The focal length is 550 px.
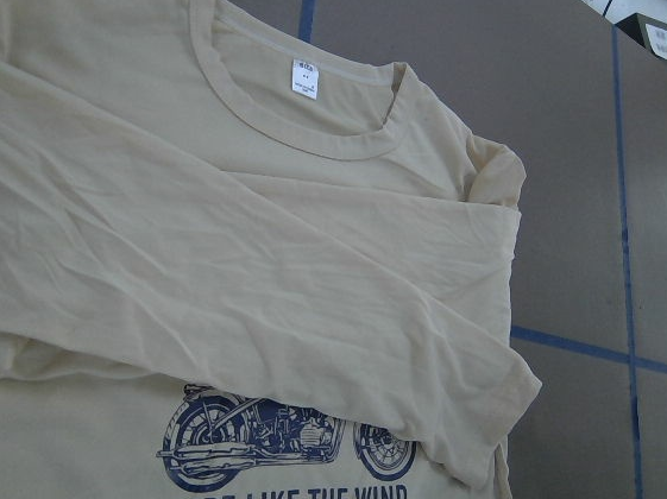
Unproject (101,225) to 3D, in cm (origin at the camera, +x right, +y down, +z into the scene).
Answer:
(-12.1, -1.3, 28.6)

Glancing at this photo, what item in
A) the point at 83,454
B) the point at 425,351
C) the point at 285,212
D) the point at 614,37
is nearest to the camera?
the point at 83,454

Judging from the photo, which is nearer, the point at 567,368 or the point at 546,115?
the point at 567,368

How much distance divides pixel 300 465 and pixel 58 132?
0.227 metres

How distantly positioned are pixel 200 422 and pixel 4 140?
17.4cm

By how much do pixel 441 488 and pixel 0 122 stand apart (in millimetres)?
347

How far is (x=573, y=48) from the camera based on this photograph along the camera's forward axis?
60.8cm

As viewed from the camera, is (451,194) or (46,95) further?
(451,194)

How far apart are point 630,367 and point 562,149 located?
0.224m

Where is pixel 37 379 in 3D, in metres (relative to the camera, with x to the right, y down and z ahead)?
(-0.138, 0.061, 0.253)

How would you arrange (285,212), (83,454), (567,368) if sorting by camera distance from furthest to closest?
(567,368) → (285,212) → (83,454)

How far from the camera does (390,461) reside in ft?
1.176

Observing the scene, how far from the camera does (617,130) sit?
2.045 ft

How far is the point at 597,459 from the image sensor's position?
1.587ft

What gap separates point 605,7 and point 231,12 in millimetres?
731

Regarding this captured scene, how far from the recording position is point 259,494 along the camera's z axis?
0.303 m

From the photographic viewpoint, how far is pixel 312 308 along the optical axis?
0.341m

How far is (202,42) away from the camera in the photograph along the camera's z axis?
347 mm

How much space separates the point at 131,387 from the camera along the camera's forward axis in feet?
0.909

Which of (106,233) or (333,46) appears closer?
(106,233)

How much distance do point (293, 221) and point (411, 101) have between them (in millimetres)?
156

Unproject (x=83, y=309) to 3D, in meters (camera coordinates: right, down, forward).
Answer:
(-0.118, 0.028, 0.259)

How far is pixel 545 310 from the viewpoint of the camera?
48.5 cm
